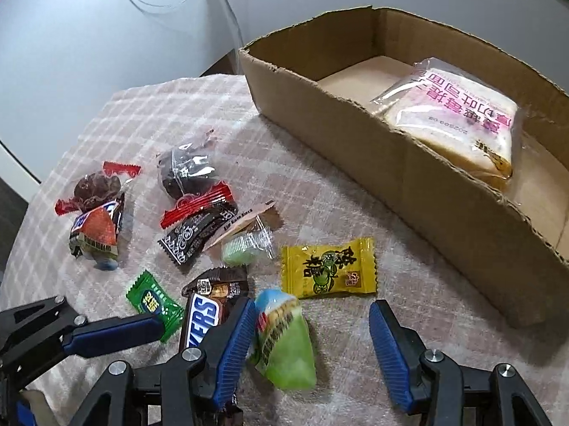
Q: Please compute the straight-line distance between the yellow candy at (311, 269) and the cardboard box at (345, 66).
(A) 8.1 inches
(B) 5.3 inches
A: A
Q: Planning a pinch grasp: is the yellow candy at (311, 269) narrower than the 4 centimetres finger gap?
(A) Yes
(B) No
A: A
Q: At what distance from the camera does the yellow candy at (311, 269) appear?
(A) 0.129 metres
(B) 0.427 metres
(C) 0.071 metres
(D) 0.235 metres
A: A
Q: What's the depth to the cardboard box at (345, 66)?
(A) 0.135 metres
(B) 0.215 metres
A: B
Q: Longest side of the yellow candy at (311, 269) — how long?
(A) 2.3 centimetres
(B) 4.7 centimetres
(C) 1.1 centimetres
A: B
